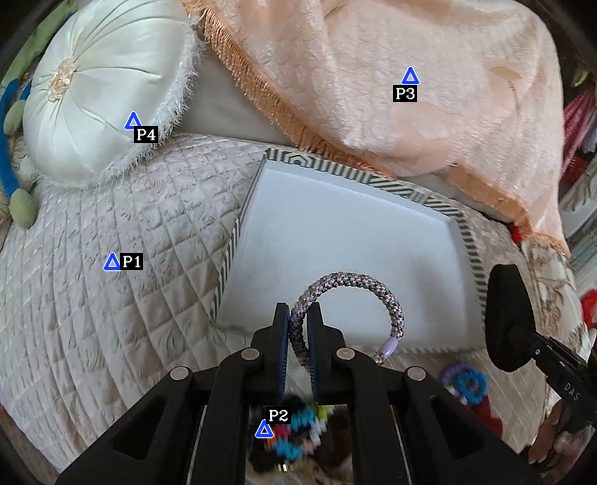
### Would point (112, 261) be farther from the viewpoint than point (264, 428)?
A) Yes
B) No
A)

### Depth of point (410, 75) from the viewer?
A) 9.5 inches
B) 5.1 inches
A)

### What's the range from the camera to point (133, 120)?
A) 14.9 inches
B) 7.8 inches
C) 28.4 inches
B)

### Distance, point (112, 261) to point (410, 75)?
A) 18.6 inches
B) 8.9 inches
A)

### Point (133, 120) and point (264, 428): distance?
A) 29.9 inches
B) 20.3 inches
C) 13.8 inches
C)

